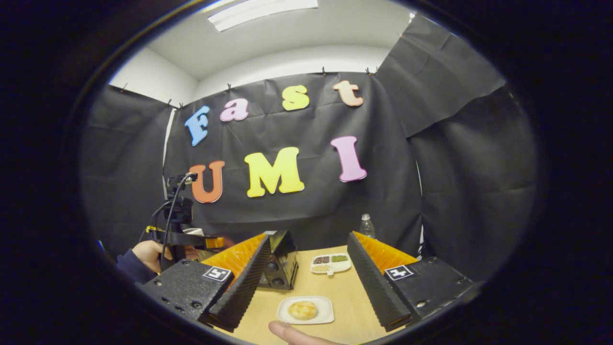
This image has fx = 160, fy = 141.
From the lens, the surface at (344, 174) is about 34 inches away.
From the lens, the surface at (321, 280) is about 16 inches away.
From the lens, the surface at (298, 274) is about 19 inches away.
From the lens, the surface at (268, 73) is about 53 inches away.
From the lens, the surface at (370, 107) is about 37 inches away.
